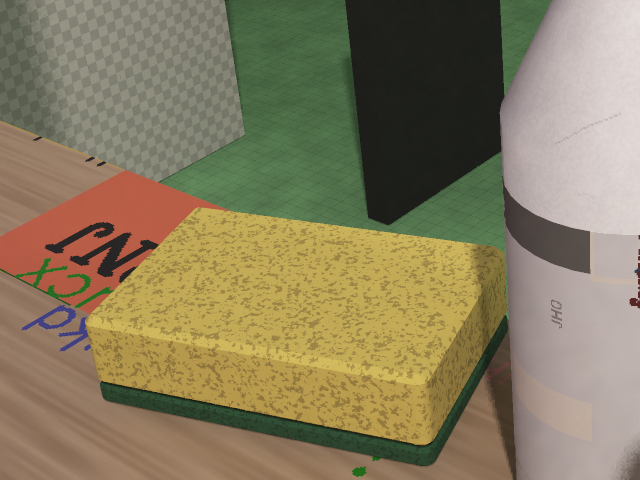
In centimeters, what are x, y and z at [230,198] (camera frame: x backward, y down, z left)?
(-179.6, -5.5, 11.8)

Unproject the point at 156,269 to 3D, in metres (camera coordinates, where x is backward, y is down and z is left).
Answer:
(-0.397, 0.009, 0.048)

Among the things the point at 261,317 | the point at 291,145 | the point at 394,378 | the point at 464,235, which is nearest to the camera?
the point at 394,378

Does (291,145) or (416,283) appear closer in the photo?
(416,283)

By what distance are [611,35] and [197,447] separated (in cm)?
17.1

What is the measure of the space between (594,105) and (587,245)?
29 millimetres

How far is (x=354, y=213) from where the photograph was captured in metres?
1.73

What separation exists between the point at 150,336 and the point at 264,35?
1942mm

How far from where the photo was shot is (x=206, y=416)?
0.38m

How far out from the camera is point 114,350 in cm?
37.9

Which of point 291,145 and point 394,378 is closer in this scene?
point 394,378

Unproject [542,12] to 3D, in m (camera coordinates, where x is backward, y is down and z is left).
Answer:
(-2.230, -0.374, -0.366)

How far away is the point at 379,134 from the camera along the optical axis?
162.0 centimetres

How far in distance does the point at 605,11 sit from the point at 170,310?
164 mm

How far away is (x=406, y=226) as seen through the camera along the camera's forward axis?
1682 mm

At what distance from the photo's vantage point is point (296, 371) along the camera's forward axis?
0.35 metres

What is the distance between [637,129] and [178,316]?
15.7 cm

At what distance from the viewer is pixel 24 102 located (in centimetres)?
165.1

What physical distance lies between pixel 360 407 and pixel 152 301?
0.07 metres

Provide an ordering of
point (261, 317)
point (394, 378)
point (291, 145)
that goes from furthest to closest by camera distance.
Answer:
point (291, 145)
point (261, 317)
point (394, 378)

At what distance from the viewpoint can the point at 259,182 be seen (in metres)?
1.82

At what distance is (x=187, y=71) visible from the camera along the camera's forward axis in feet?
6.01

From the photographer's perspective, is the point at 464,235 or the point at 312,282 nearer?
the point at 312,282
